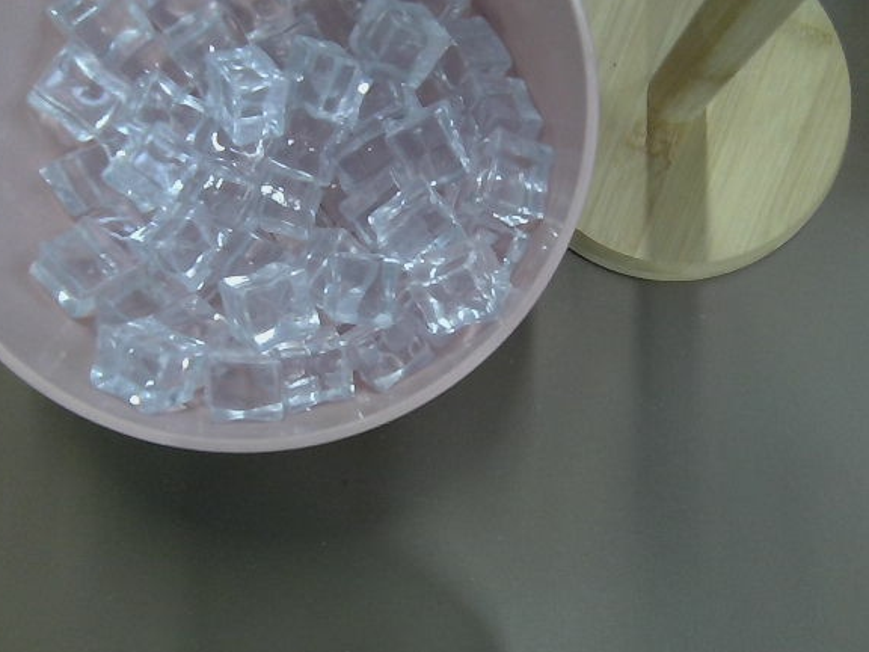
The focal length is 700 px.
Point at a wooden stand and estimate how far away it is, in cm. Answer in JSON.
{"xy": [724, 130], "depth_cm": 29.2}
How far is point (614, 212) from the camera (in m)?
0.289
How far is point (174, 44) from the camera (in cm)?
24.6
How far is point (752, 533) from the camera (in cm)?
29.2
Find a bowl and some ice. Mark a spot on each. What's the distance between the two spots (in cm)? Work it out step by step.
Bowl: pixel (6, 210), depth: about 22.5 cm
Ice: pixel (73, 266), depth: about 23.0 cm
Gap in the image plane: about 2.6 cm
Depth gap = 23.0 - 22.5 = 0.5 cm
Straight-line distance = sqrt(gap in the image plane^2 + depth gap^2) = sqrt(2.6^2 + 0.5^2) = 2.6 cm
